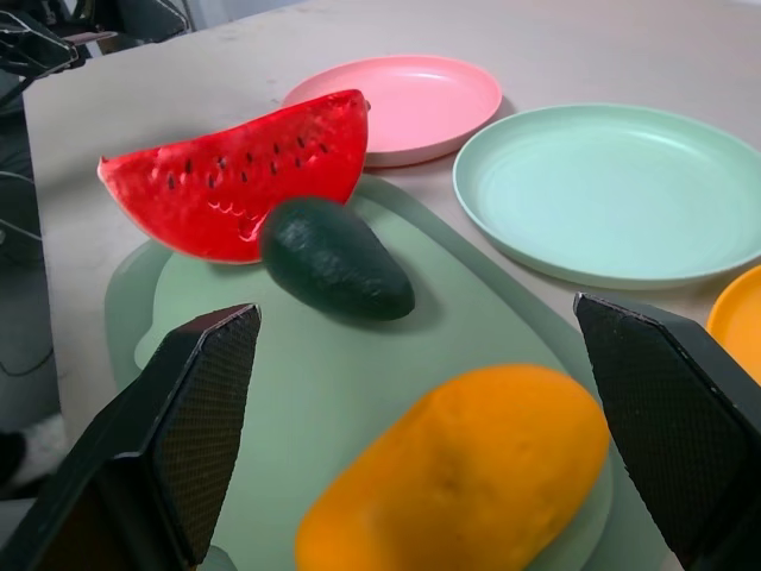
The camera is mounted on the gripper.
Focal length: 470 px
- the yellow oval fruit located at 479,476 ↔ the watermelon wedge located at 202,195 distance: 21.4 centimeters
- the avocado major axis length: 8.5 centimeters
